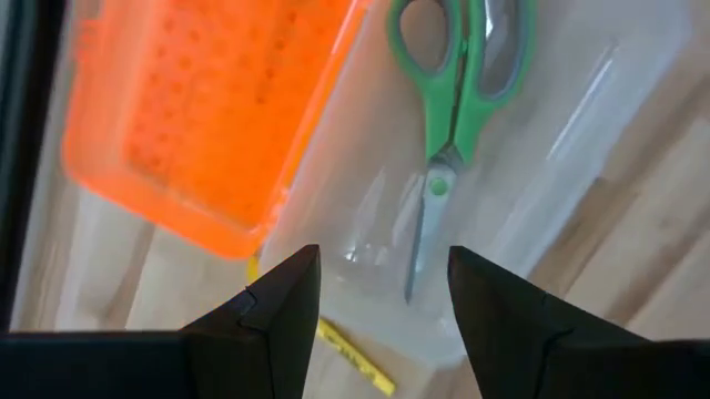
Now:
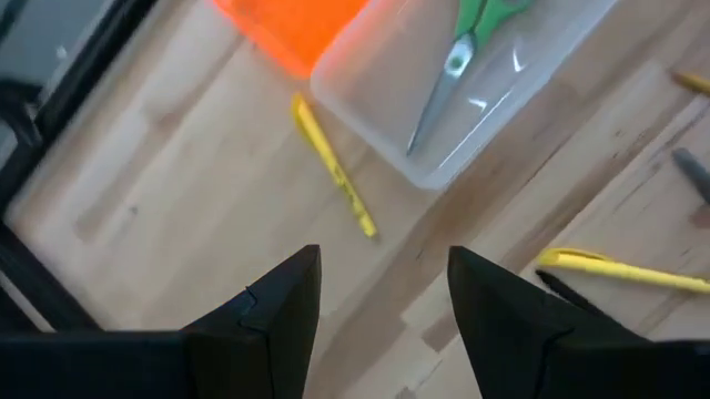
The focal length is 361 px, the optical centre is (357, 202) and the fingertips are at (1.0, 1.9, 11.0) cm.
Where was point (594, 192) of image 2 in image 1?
[646, 293]
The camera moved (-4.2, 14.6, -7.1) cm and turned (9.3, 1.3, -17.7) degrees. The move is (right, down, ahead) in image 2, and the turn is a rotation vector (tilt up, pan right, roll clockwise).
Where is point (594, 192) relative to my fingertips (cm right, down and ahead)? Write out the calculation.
In image 1: (646, 293)
Lens distortion: small
Without the rotation = (646, 293) rotated by (-9.3, -1.3, 17.7) degrees = (602, 445)
Shift in y = 445 - 192 = 253 px
Pixels from centre = 445 - 202 = 243 px
Depth = (focal length * move down - pixels from centre * move ahead) / shift = (361 * 14.6 - 243 * (-7.1)) / 253 = (5270.6 - (-1725.3)) / 253 = 6995.9 / 253 = 27.7 cm
Right of the camera ≈ 18.4 cm
Down from the camera ≈ -0.8 cm
Offset = (right, down, depth) - fingertips = (18.4, -0.8, 27.7) - (1.0, 1.9, 11.0) = (17.4, -2.7, 16.7) cm
Is that point where the fingertips would close? no
